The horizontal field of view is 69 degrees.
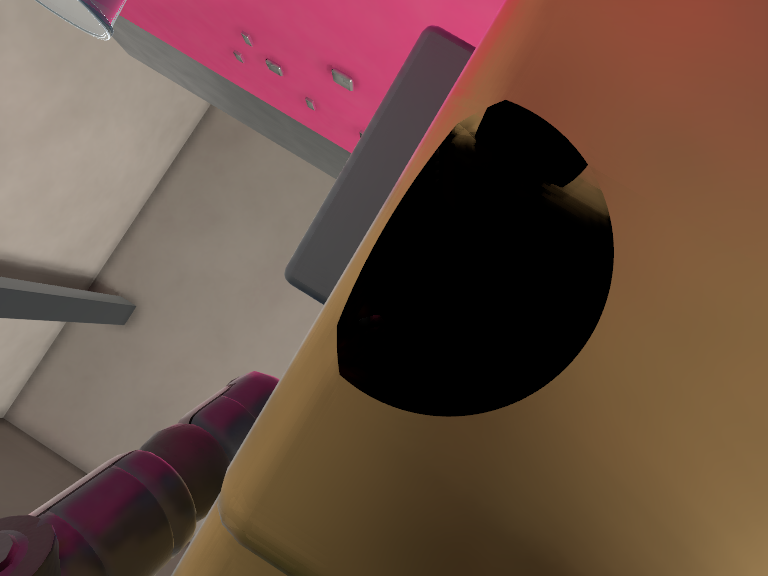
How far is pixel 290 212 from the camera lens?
175.2cm

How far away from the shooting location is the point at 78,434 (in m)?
1.70

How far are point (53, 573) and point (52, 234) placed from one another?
1.60 meters

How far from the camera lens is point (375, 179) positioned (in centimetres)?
8.2

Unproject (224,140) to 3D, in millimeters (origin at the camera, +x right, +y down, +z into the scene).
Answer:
(-508, -470, 1778)

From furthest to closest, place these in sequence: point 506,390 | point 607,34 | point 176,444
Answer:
point 176,444
point 506,390
point 607,34

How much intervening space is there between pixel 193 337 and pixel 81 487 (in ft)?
5.66

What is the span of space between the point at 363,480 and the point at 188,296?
1817 mm

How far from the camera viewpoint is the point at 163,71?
41.39 inches

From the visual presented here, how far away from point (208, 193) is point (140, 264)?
0.31 m

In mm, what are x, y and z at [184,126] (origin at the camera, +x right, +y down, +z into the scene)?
(-617, -499, 1724)

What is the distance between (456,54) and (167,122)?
1.74 m

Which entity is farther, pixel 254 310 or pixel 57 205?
pixel 254 310

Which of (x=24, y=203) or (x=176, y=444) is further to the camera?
(x=24, y=203)

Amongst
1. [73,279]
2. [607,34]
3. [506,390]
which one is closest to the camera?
[607,34]

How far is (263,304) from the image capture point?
1726 millimetres

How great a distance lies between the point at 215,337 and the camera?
5.640 feet

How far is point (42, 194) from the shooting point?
4.366ft

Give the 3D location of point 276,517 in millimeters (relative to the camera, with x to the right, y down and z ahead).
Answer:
(-4, 8, 20)

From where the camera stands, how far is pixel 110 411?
5.587 feet

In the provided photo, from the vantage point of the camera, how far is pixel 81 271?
65.12 inches

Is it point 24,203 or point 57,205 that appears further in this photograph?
point 57,205

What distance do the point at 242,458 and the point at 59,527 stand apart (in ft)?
0.25
